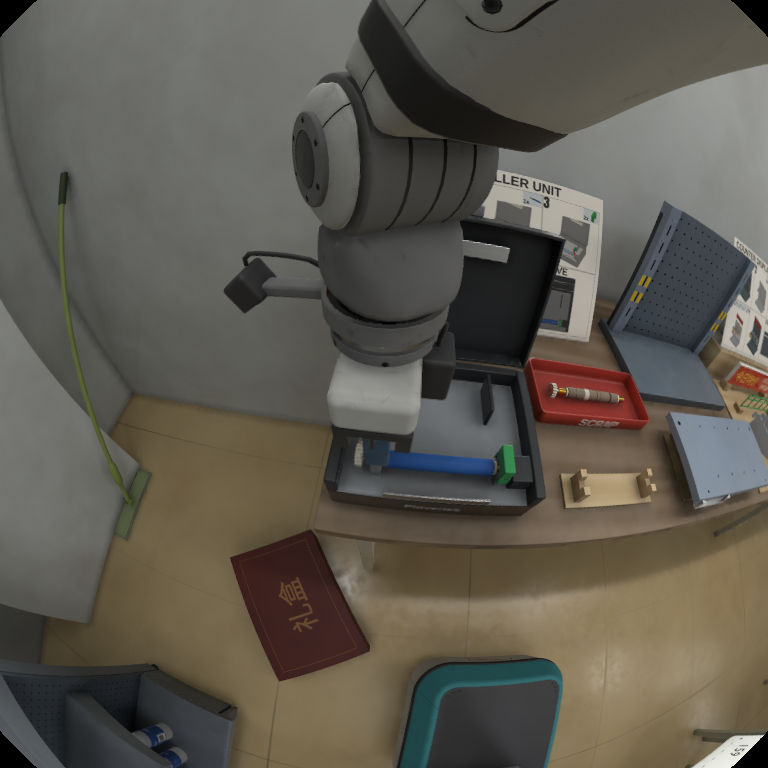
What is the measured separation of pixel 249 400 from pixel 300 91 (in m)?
1.13

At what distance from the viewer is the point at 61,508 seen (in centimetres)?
62.4

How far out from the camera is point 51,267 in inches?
27.48

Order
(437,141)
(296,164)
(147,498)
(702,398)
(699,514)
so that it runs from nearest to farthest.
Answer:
1. (437,141)
2. (296,164)
3. (699,514)
4. (702,398)
5. (147,498)

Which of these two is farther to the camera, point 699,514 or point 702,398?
point 702,398

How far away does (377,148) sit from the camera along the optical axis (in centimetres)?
7.4

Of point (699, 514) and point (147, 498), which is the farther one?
point (147, 498)

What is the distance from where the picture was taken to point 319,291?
16.5cm

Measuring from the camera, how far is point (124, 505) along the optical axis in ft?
3.15

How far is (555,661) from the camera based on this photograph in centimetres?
67.6

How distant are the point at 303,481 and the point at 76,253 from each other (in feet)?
4.22

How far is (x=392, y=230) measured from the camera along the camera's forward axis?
0.12 meters

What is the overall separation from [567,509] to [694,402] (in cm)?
45.9

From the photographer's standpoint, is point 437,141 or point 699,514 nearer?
point 437,141

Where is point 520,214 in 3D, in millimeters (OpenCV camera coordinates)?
(247, -306, 469)

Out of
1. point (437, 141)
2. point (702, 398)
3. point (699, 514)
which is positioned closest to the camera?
point (437, 141)

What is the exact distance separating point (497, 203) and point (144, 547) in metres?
1.59

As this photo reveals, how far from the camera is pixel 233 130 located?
461mm

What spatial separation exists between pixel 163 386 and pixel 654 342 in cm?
186.8

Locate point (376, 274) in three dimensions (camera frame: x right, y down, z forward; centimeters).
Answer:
(-0.3, -4.3, 11.7)

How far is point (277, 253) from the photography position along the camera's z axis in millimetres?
155

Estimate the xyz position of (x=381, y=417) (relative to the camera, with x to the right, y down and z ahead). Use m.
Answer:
(-0.001, 0.017, 0.156)

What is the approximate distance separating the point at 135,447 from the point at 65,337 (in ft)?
2.08
